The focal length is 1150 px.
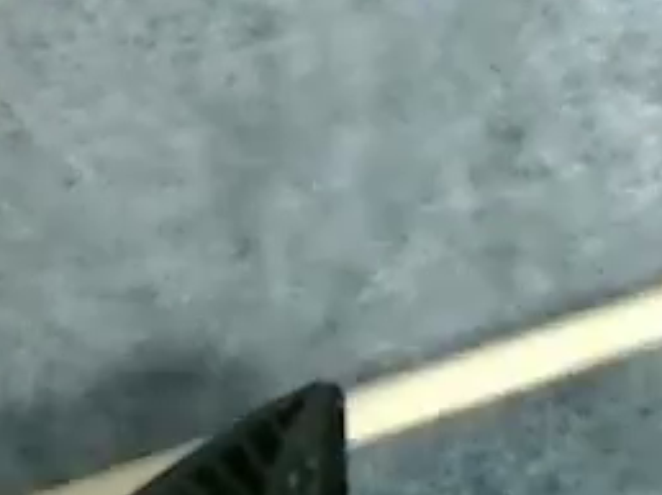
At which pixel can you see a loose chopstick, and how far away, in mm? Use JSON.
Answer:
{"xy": [604, 332], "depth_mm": 133}

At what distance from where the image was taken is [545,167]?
0.136 metres

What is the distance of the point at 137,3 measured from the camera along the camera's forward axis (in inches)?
5.42

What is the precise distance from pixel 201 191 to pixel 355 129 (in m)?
0.019

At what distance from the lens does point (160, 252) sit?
0.441 ft

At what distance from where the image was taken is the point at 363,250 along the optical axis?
0.135m

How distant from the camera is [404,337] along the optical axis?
13.3 centimetres

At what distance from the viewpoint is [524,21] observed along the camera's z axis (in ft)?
0.453

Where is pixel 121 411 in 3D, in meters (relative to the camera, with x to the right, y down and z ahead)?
(-0.023, 0.018, 0.132)

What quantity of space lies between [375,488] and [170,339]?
0.029 metres

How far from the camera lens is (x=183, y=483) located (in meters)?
0.103

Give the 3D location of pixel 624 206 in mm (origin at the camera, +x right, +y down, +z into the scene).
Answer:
(35, -5, 136)

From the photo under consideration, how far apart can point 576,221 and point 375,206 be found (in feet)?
0.078

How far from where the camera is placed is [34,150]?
135 mm
